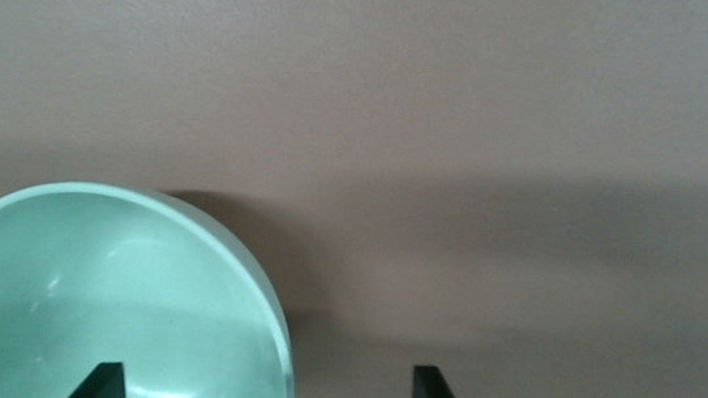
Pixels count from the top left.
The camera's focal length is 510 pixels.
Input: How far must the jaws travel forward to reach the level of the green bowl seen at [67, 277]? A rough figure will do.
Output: 5 centimetres.
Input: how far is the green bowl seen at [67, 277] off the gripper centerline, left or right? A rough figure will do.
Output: Left by 9 centimetres.
